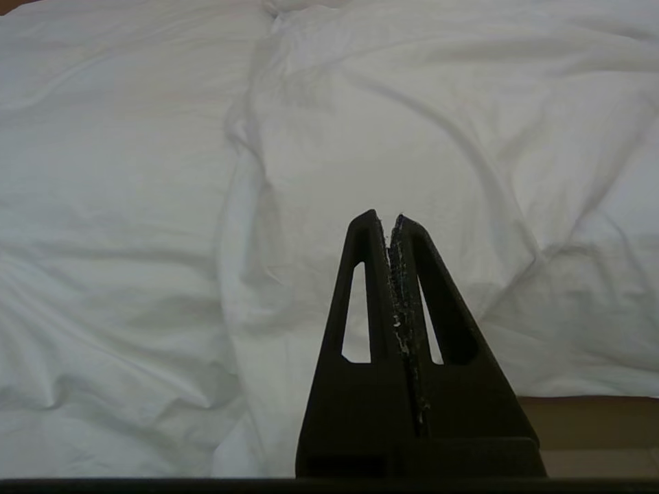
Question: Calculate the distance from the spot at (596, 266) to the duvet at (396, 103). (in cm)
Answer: About 25.0 cm.

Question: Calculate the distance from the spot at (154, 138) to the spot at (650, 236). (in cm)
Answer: About 51.7 cm.

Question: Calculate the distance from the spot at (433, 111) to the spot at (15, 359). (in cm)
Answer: About 46.5 cm.

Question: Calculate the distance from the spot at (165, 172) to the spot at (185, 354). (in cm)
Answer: About 18.1 cm.

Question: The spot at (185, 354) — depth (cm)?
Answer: About 43.8 cm.

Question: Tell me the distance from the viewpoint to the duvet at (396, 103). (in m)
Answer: About 0.396 m.

